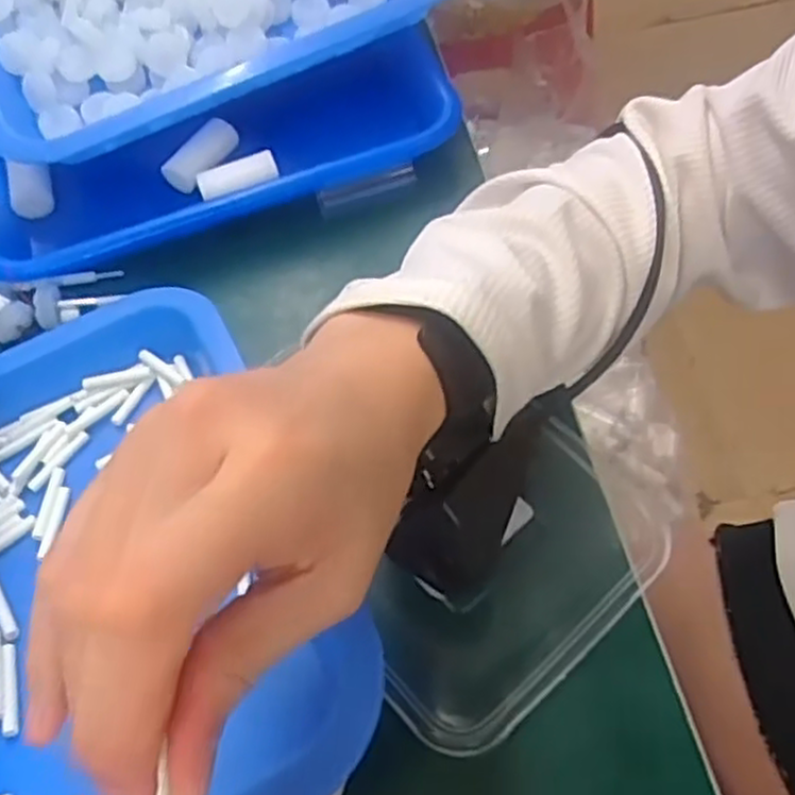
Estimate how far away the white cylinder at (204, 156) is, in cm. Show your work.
Endpoints: (171, 185), (232, 125)
Physical size ≈ 4.6 cm
Apparent size = sqrt((232 - 171)^2 + (185 - 125)^2) = 86 px
Focal length ≈ 780 px
Depth = focal length * physical size / apparent size = 780 * 4.6 / 86 = 41.7 cm
